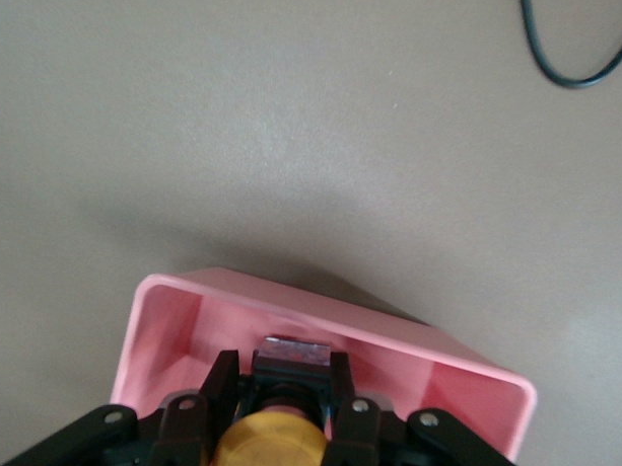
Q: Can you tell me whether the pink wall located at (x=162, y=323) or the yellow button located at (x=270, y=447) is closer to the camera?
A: yellow button
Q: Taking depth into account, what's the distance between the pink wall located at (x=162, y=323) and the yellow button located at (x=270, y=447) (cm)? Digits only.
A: 6.6
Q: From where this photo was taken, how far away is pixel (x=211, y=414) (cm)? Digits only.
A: 12.0
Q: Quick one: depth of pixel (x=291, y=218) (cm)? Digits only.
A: 20.4
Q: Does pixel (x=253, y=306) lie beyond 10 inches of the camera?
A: no
